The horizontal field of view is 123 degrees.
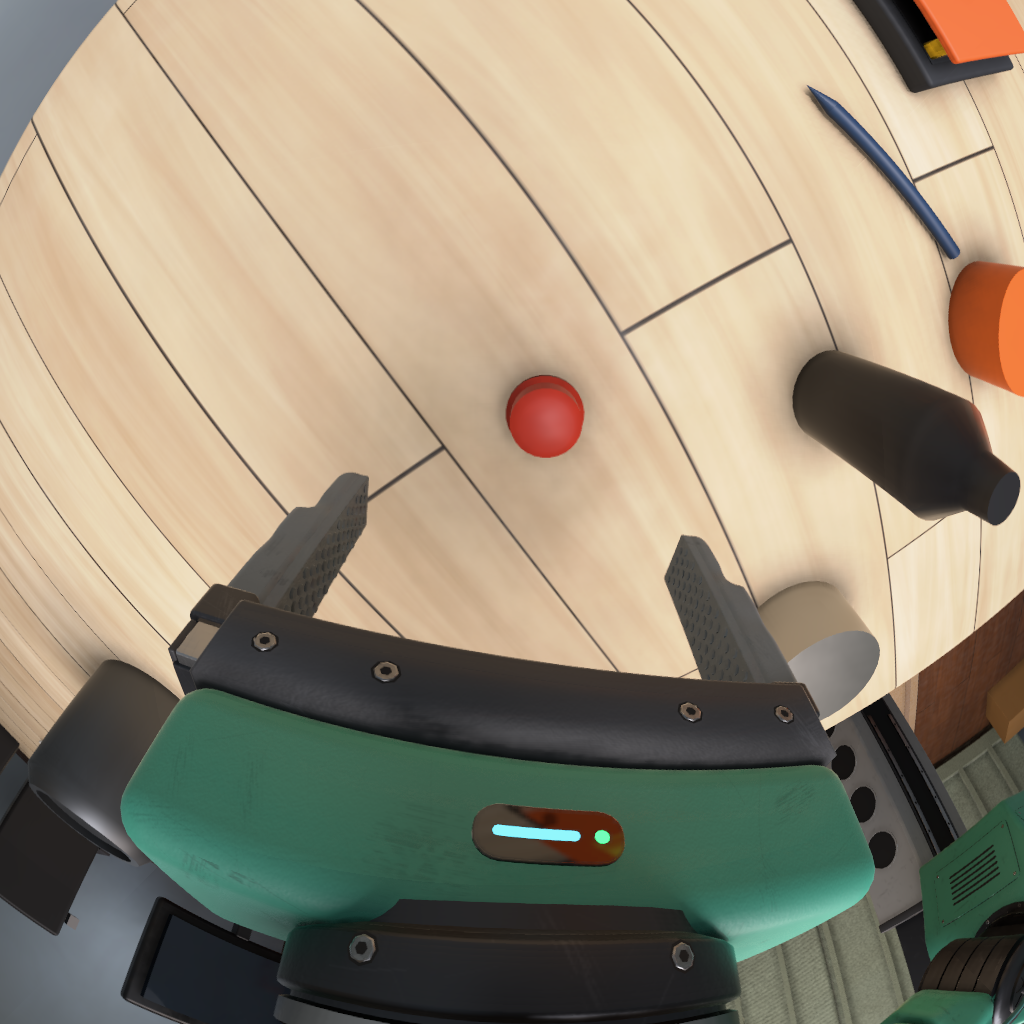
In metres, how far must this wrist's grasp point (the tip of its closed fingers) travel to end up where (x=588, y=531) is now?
0.14

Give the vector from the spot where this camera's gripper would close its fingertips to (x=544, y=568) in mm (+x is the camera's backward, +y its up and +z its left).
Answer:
(-147, -31, -17)

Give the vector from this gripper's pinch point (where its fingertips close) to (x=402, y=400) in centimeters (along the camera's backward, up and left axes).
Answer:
(-9.8, 7.0, 6.7)

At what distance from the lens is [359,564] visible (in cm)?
31.6

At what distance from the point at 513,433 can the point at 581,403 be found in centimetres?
4.3

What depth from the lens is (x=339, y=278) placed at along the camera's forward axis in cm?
23.0

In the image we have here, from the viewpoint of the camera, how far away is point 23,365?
244 millimetres

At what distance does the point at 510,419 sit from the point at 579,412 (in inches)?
1.41

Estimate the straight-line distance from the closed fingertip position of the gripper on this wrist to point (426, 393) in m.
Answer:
0.13

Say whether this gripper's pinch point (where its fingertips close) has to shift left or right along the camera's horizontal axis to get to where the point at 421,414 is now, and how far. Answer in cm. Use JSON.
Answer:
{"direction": "left", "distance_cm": 5.6}

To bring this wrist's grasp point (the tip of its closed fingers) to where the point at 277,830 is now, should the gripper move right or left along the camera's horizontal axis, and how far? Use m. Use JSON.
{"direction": "left", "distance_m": 0.031}

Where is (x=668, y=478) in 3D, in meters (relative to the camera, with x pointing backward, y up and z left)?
(-0.279, 0.020, -0.095)

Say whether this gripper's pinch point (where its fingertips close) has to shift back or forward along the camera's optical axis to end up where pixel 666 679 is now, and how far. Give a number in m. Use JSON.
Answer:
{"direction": "back", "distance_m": 0.087}

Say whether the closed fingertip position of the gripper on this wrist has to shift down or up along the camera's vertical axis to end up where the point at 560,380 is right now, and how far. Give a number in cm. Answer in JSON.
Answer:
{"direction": "up", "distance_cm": 7.7}

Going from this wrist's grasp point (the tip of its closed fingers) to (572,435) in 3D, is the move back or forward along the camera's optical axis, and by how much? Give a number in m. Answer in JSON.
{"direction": "forward", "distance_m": 0.078}

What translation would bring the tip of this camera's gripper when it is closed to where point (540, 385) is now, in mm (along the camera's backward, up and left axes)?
(-78, 72, -11)

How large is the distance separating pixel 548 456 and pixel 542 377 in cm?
4.3

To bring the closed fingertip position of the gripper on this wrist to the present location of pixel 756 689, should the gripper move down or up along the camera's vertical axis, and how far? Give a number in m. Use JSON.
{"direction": "down", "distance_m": 0.028}

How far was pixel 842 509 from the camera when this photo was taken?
0.28 metres

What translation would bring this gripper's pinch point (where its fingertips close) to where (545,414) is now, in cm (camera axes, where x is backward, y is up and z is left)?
(-7.3, 5.6, -1.3)
